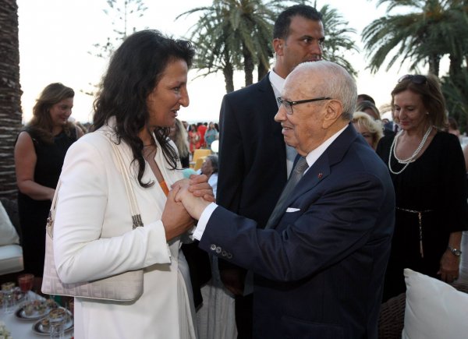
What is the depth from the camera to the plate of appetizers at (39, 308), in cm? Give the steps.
Edges: (16, 315), (56, 303)
Physical span across the view ≈ 25.9 cm
Span in pixels = √((56 − 16)² + (315 − 303)²) = 42 px
Focal length ≈ 400 px
Distance from the camera = focal length × physical span / span in pixels = 400 × 25.9 / 42 = 246.7 cm
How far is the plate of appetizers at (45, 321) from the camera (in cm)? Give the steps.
Edges: (32, 326), (73, 320)
Physical span across the view ≈ 22.9 cm
Span in pixels = √((73 − 32)² + (326 − 320)²) = 41 px
Distance from the camera = focal length × physical span / span in pixels = 400 × 22.9 / 41 = 223.4 cm
